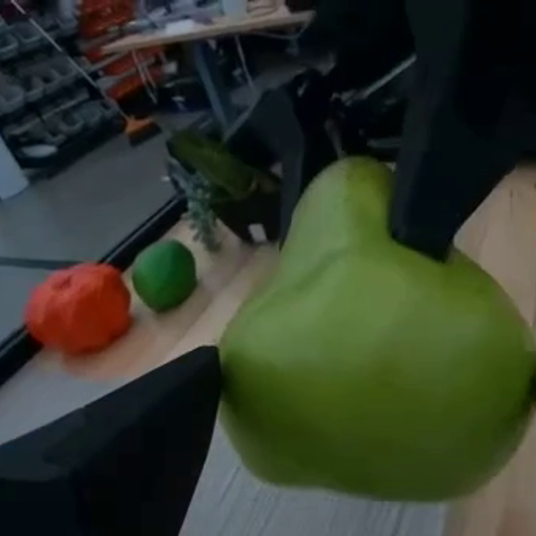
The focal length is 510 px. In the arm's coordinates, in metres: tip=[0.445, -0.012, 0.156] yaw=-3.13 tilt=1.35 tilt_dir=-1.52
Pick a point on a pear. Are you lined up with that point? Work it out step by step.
Pear: pixel (378, 347)
Where the gripper would land if it went straight down: (391, 375)
Error right in the image ≈ -0.001 m
Error up in the image ≈ -0.008 m, ignoring height (the point only appears above the landing spot because of the viewpoint)
Image right, in the arm's axes = (cos(yaw), sin(yaw)) = (cos(-3.13), sin(-3.13)) = (-1.000, -0.012)
Image up, in the arm's axes = (-sin(yaw), cos(yaw)) = (0.012, -1.000)
Move = error right * image right + error up * image up = -0.001 * (-1.000, -0.012) + (-0.008) * (0.012, -1.000) = (0.001, 0.008) m
Goal = tip + move = (0.445, -0.012) + (0.001, 0.008) = (0.446, -0.004) m
Distance to move = sqrt(0.001^2 + 0.008^2) = 0.008 m
Lined up (within 0.02 m)? 0.008 < 0.02, so yes
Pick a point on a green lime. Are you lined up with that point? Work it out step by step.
Green lime: pixel (165, 264)
Where the gripper would land if it went straight down: (391, 375)
Error right in the image ≈ -0.183 m
Error up in the image ≈ 0.282 m
Image right, in the arm's axes = (cos(yaw), sin(yaw)) = (cos(-3.13), sin(-3.13)) = (-1.000, -0.012)
Image up, in the arm's axes = (-sin(yaw), cos(yaw)) = (0.012, -1.000)
Move = error right * image right + error up * image up = -0.183 * (-1.000, -0.012) + 0.282 * (0.012, -1.000) = (0.186, -0.280) m
Goal = tip + move = (0.445, -0.012) + (0.186, -0.280) = (0.631, -0.292) m
Distance to move = sqrt(0.186^2 + (-0.280)^2) = 0.336 m
Lined up (within 0.02 m)? 0.336 >= 0.02, so no
